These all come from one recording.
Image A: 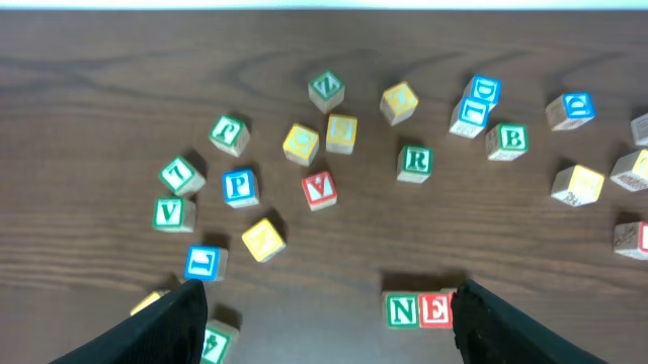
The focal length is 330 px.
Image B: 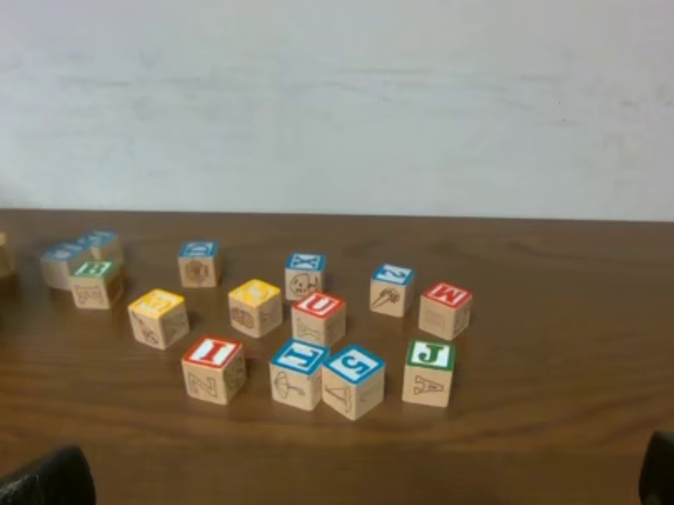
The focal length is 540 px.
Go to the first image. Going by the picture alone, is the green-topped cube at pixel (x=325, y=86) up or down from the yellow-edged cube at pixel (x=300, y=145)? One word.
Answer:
Up
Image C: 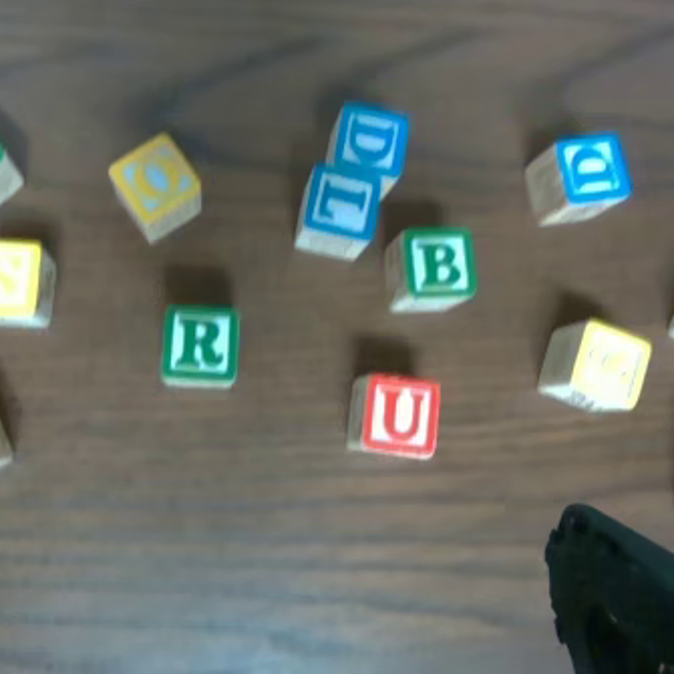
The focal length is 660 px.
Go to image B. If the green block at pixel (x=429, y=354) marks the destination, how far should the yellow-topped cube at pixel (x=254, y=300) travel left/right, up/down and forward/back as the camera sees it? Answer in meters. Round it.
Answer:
0.12 m to the right, 0.03 m down and 0.05 m back
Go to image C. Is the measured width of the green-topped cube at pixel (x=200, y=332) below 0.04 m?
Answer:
Yes
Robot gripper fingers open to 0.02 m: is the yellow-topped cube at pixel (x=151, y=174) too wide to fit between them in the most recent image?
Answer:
Yes
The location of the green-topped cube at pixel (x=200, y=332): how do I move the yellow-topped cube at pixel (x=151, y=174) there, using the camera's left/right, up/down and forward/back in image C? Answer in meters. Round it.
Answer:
0.02 m to the right, 0.07 m down and 0.01 m back
